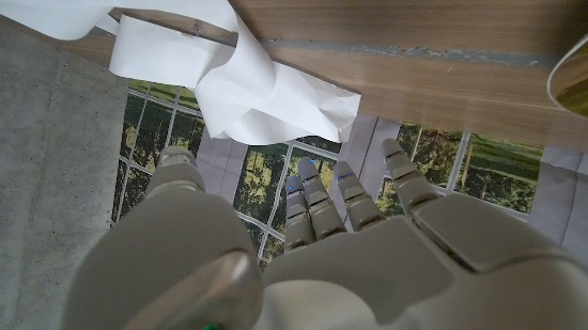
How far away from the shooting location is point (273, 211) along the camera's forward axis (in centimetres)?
57.0

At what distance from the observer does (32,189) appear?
26.54 inches

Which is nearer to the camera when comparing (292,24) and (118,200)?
(292,24)

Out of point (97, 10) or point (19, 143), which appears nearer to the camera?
point (97, 10)

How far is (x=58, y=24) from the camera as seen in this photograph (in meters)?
0.245

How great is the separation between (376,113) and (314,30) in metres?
0.272

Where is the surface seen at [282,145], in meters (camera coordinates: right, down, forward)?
(-0.026, -0.042, 0.571)

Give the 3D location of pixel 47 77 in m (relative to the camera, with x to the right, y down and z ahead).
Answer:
(-0.649, -0.212, 0.660)

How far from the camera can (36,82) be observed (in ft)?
2.119

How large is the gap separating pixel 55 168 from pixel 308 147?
29.04 inches

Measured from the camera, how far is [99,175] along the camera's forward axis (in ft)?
2.667

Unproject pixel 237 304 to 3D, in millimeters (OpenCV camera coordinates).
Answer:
(-12, 27, 49)

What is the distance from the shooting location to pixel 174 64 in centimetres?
34.8

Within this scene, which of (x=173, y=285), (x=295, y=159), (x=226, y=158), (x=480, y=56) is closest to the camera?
(x=173, y=285)

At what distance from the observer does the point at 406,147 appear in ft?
1.519

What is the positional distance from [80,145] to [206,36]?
2.266 ft

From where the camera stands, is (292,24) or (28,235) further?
(28,235)

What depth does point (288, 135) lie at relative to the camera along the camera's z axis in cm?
51.0

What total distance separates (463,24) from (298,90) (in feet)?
0.662

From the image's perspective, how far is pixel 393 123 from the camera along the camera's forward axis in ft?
1.564

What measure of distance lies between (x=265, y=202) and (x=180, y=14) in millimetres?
395

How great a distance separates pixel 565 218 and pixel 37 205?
118.9 cm

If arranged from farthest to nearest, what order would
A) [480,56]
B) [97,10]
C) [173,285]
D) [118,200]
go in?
[118,200]
[97,10]
[480,56]
[173,285]
